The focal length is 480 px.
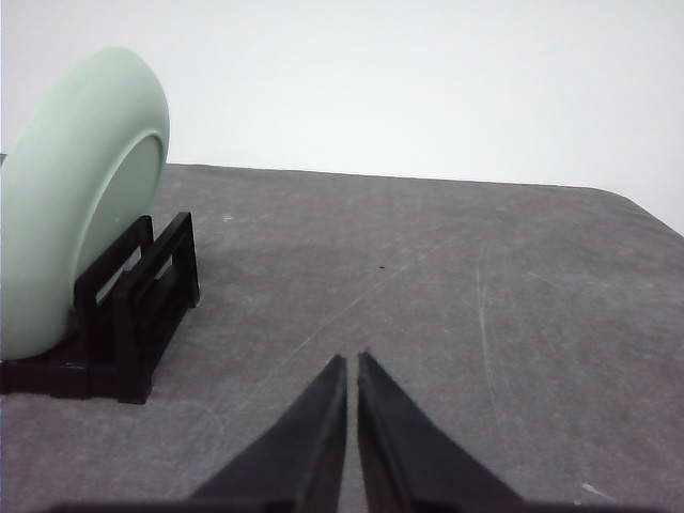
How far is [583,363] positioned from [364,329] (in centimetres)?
16.3

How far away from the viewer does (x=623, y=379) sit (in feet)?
1.13

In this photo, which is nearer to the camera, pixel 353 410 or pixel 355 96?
pixel 353 410

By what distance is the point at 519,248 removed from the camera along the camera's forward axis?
1.745 feet

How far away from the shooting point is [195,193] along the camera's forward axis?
606mm

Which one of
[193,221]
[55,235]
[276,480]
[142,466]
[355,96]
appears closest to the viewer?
[276,480]

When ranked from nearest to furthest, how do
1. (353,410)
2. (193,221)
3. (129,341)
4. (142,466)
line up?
(142,466) < (129,341) < (353,410) < (193,221)

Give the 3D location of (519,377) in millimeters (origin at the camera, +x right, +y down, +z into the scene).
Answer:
(118, 86, 340)

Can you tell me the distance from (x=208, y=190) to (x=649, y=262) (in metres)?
0.52

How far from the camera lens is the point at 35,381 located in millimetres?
290

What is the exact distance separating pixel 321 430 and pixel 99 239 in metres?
0.24

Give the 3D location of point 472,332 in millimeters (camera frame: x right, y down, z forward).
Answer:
(96, 62, 384)

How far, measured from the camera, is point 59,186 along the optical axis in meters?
0.22

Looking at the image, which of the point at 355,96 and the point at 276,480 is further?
the point at 355,96

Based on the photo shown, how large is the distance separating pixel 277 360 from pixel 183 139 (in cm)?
47.3

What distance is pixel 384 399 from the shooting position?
98 mm

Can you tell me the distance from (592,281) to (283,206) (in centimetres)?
34.9

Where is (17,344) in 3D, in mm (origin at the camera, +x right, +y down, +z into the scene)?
(-172, 46, 251)

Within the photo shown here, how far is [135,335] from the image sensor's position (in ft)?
0.91

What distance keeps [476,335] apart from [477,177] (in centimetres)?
40.7

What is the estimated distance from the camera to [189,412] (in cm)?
29.1

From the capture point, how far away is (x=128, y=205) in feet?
1.03

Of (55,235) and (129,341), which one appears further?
(129,341)
